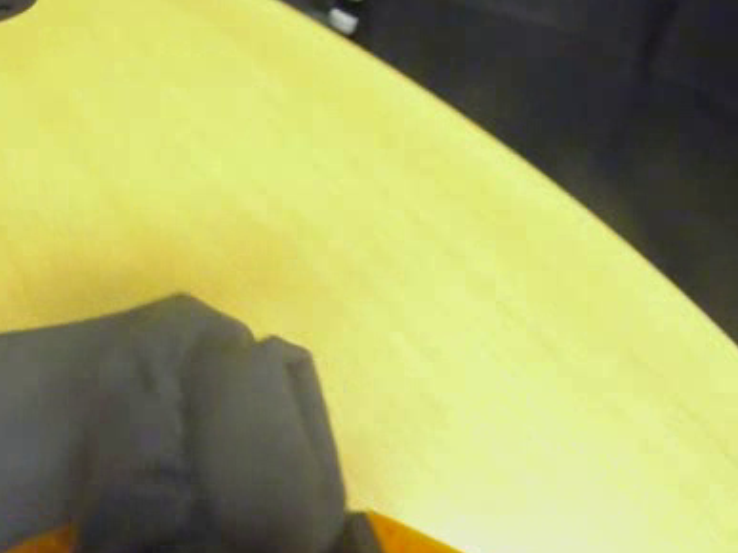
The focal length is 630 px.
Nearer to camera: point (x=439, y=113), or the table seen at (x=145, y=180)? It looks like the table seen at (x=145, y=180) is nearer.
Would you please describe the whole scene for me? A pale, smooth surface with a curved edge fills most of the view, with a dark area beyond it. A grey, creased, cloth-like item is at the lower left, with bits of orange showing beside it at the bottom edge. Small parts of other objects can be seen near the top.
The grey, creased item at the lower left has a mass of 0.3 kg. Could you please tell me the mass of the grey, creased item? 0.3 kg
Estimate the real-world distance between the table seen at (x=145, y=180) and point (x=227, y=229). Around 42 millimetres, point to point.
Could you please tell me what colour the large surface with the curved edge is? The large surface is yellow.
From point (x=48, y=243), how far is point (x=100, y=124)? roughly 74 millimetres
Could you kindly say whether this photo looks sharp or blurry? Blurry and soft.
What is the depth value of point (x=717, y=121)? About 485 millimetres from the camera.
